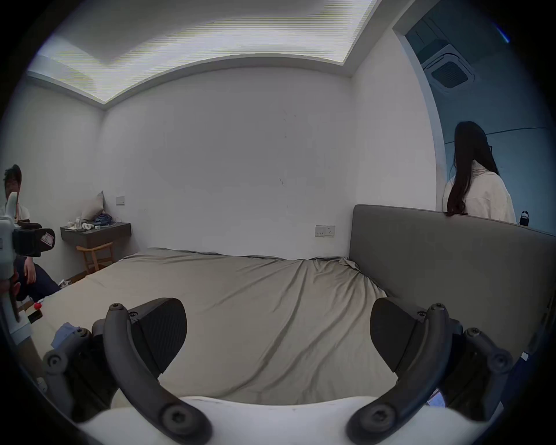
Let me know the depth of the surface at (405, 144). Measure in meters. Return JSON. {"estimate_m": 0.70}
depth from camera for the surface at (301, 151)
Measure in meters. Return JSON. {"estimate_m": 1.29}
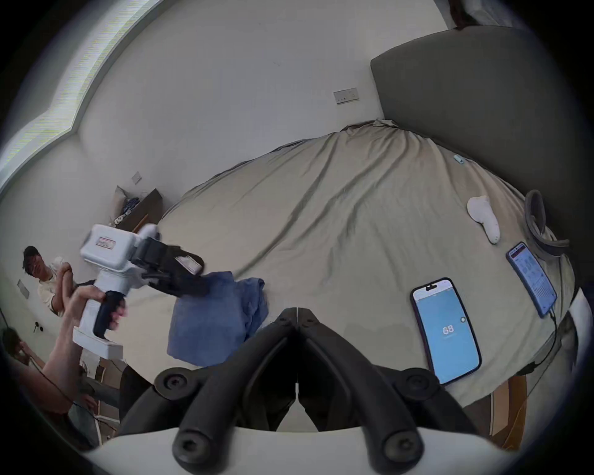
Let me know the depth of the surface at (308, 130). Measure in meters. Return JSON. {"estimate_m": 1.18}
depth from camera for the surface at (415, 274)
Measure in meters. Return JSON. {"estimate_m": 0.26}
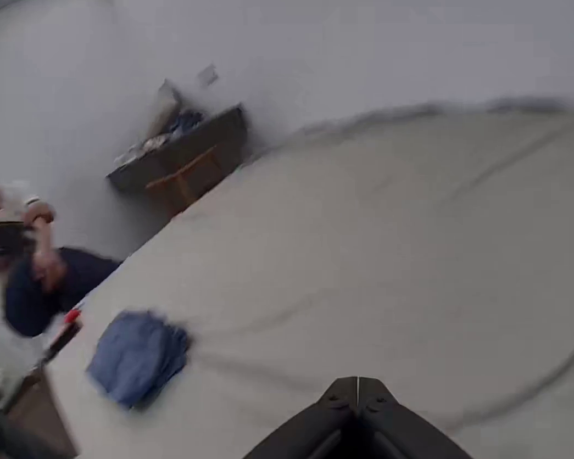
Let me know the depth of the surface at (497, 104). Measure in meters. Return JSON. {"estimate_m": 0.96}
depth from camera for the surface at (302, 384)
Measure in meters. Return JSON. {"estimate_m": 0.37}
